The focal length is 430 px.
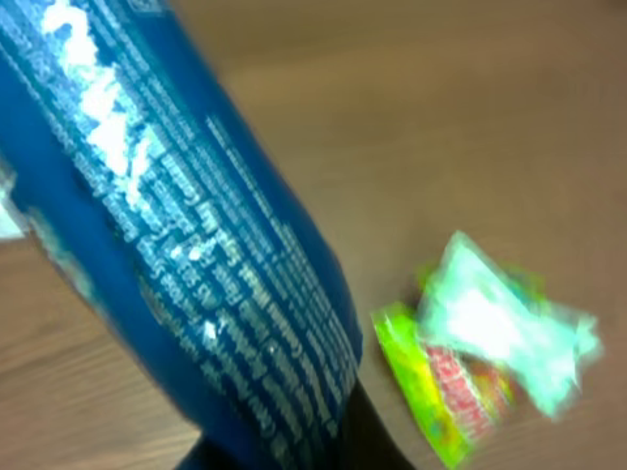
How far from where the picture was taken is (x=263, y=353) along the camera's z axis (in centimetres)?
6.2

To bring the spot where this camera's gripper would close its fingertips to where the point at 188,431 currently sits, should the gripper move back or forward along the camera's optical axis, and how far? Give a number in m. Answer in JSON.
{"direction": "forward", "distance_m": 0.268}

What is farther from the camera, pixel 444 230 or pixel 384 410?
pixel 444 230

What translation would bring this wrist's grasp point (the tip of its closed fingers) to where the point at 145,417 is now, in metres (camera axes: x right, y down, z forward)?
(-0.143, 0.125, 0.269)

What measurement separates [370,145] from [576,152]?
233mm

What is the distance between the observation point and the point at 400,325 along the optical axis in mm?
353

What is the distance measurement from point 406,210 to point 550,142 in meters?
0.19

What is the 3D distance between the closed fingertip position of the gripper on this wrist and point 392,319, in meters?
0.27

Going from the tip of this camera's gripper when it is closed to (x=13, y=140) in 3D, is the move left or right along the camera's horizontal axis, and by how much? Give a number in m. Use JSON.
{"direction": "left", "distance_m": 0.036}

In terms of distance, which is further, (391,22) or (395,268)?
(391,22)

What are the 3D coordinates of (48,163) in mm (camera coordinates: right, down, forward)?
(-35, -9, 55)

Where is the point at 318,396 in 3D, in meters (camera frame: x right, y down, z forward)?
(0.001, 0.025, 0.066)

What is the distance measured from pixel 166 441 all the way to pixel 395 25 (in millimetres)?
535

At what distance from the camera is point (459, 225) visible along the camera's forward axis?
44.6cm

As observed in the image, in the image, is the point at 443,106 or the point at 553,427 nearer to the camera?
the point at 553,427

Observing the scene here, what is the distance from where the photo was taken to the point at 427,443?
365 mm

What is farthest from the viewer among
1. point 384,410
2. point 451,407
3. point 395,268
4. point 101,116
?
point 395,268

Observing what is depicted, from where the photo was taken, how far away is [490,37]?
1.782 ft

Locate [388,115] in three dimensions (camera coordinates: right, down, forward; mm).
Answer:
(86, -138, 493)

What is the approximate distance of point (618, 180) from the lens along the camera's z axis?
1.550ft

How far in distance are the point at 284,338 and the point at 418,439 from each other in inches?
14.03

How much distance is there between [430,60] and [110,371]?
0.49 m

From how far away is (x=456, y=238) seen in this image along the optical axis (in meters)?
0.44

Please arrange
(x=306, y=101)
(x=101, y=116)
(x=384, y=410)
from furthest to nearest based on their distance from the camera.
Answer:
(x=306, y=101), (x=384, y=410), (x=101, y=116)

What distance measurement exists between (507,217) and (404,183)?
11.2 cm

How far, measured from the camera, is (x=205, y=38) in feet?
1.71

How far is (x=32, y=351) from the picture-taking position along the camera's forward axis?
1.244ft
